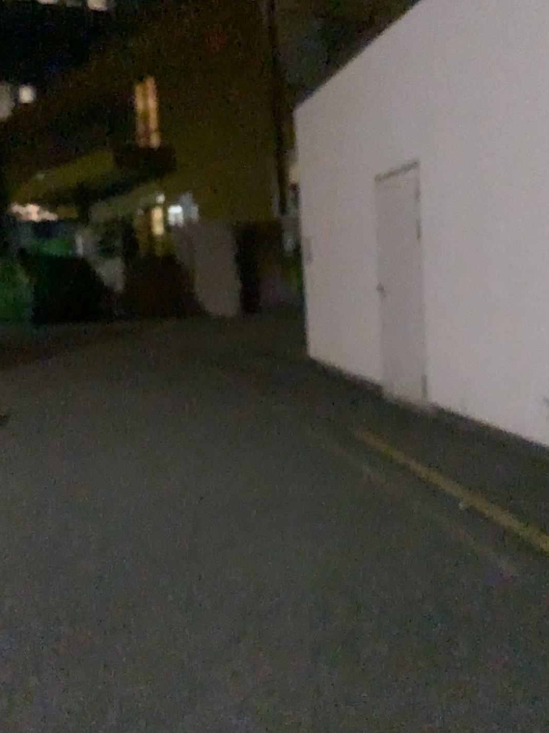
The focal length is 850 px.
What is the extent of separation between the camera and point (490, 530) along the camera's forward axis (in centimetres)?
427

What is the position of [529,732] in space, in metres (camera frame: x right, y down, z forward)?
(0.75, 1.08, 2.50)

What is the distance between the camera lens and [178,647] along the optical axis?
309 centimetres

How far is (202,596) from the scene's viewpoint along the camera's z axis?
3549mm

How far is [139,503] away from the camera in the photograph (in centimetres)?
495

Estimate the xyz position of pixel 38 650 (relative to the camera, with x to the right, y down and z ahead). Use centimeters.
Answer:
(-87, 105, 311)

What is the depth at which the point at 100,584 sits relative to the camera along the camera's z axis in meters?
3.73

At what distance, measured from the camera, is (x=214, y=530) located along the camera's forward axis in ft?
14.5

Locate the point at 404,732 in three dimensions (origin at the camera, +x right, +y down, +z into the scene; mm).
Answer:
(387, 1090, 2511)

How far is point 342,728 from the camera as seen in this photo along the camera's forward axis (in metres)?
2.54

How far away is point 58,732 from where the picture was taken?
2.56m

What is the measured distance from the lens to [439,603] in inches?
134
